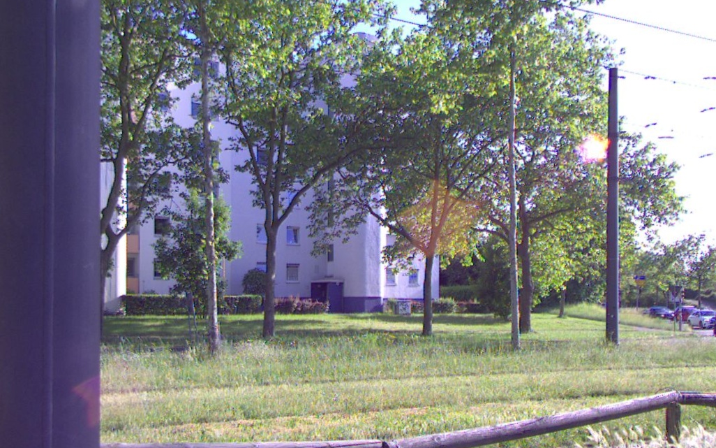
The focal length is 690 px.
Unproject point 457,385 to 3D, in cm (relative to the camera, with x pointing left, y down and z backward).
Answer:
(-146, 230, -1010)

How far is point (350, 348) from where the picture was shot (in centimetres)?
1645

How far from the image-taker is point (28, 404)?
23.7ft

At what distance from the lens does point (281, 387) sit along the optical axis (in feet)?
29.7

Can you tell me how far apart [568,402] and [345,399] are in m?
2.88

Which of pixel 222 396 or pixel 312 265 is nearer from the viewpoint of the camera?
pixel 222 396

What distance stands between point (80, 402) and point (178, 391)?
1.57 metres

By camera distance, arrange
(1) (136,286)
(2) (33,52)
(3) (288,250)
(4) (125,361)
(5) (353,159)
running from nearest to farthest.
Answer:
(2) (33,52), (4) (125,361), (5) (353,159), (1) (136,286), (3) (288,250)

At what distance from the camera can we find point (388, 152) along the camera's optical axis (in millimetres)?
28114

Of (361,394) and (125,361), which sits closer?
(361,394)

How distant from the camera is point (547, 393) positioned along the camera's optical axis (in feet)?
32.3

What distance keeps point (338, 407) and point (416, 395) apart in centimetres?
139

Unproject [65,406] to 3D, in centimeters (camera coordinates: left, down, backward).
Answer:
(342, 204, -769)

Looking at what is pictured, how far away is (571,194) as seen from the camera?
36774 mm

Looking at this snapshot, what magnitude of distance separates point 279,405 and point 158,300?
34.4 metres

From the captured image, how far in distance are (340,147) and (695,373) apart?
65.7ft

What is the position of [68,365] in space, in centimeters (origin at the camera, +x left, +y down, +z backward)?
(471, 220, -1071)

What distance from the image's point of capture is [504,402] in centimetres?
893

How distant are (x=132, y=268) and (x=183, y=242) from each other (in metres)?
11.3

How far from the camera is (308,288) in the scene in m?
53.6

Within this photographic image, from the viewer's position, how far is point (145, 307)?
131 ft

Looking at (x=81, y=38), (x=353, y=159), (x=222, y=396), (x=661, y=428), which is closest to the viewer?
(x=81, y=38)

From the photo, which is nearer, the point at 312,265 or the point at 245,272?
the point at 245,272
